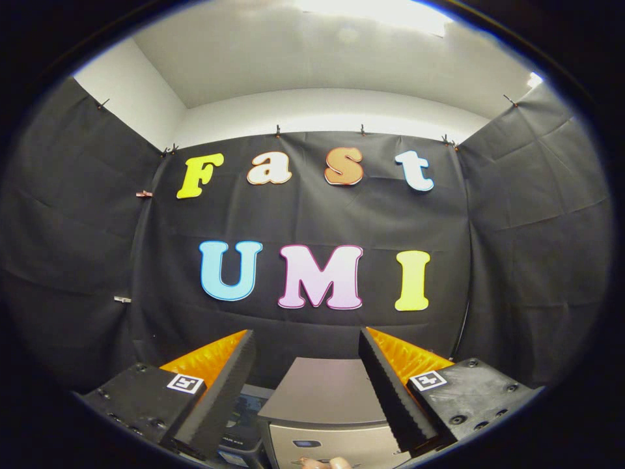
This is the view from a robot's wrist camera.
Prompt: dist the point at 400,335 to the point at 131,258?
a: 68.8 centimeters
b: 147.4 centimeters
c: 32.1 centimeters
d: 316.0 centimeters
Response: b

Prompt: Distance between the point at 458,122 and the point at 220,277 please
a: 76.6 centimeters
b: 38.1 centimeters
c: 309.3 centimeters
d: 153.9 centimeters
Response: c

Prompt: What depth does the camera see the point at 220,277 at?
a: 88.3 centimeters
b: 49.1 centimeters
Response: a

